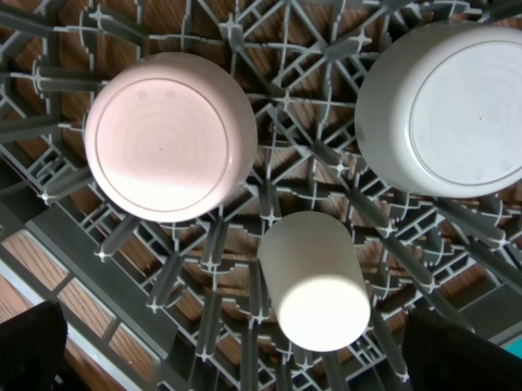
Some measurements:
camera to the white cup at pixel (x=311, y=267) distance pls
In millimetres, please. 216
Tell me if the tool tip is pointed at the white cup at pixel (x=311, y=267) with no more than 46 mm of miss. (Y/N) N
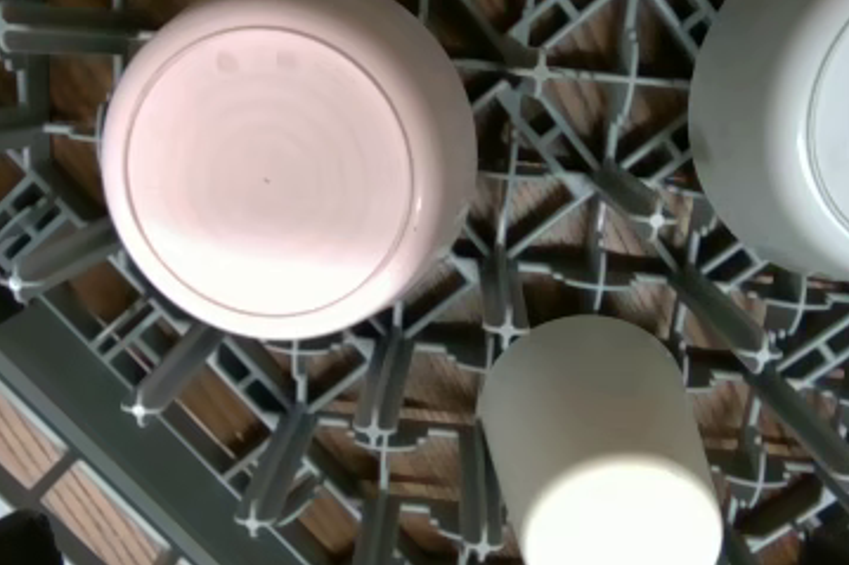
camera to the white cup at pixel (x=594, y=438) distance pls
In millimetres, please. 216
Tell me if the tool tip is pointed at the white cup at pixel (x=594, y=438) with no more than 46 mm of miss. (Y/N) N
